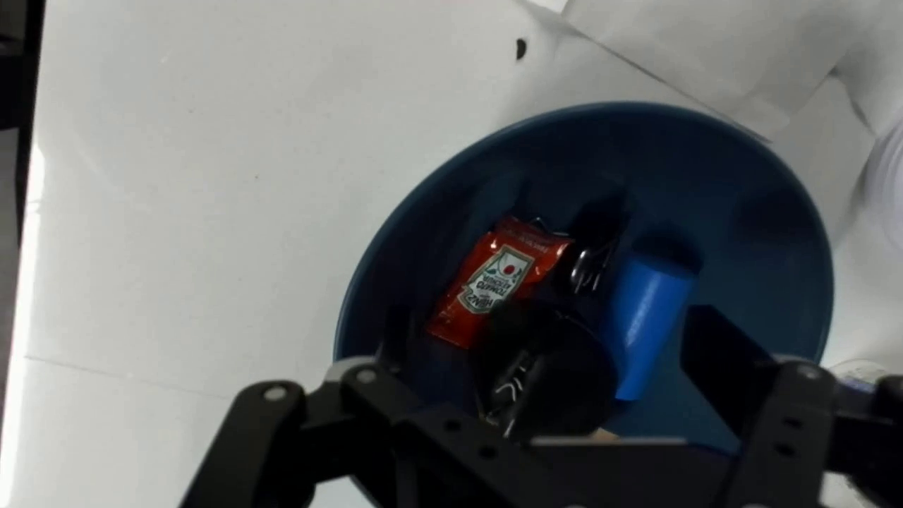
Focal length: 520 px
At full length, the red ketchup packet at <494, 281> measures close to 2.5 in.
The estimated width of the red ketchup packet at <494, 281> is 1.0 in.
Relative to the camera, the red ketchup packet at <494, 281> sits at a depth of 8.3 in.
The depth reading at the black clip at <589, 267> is 8.3 in.
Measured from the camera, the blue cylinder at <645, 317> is 8.2 in away.
